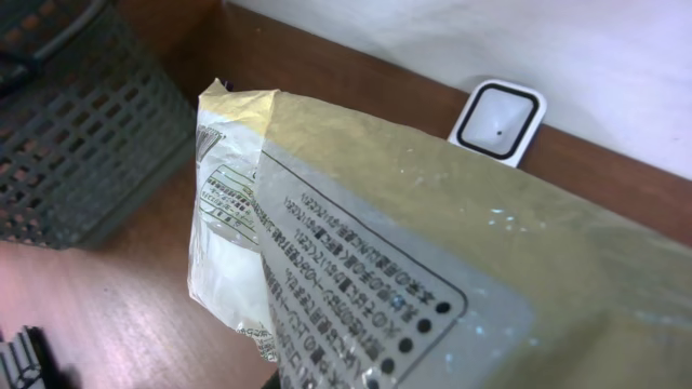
Operator: Determine whether the surface at (200, 322) is located at a distance greater than 20 centimeters from the camera. Return a boolean.
Robot: True
Operator: please estimate depth for the surface at (154, 204)
(Unit: centimeters) Roughly is fine. Number only.
Robot: 65
Operator: Does the surface at (174, 277) or the surface at (212, 59) sit farther from the camera?
Robot: surface at (212, 59)
Operator: Give me the direct distance from the surface at (154, 204) to the surface at (668, 213). (Unit: centimeters) Roughly is fine. Number only.
Robot: 77
Operator: Please report the distance between the lens and the surface at (639, 106). (Unit: centimeters) Roughly is fine. Number only.
Robot: 38
